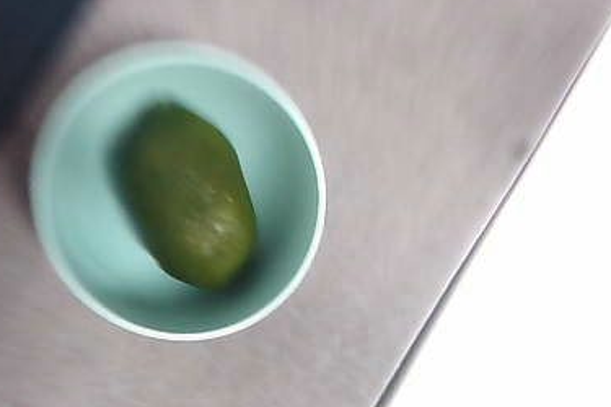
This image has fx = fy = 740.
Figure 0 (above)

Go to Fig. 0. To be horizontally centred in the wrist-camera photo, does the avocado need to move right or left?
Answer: right
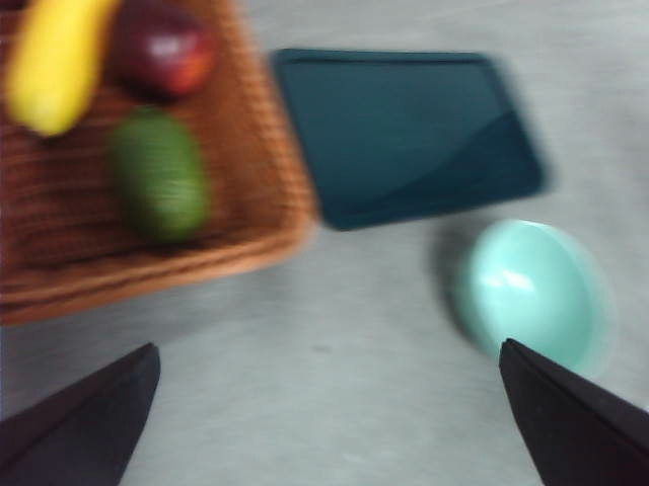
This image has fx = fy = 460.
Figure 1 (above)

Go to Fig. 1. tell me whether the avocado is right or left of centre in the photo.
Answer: left
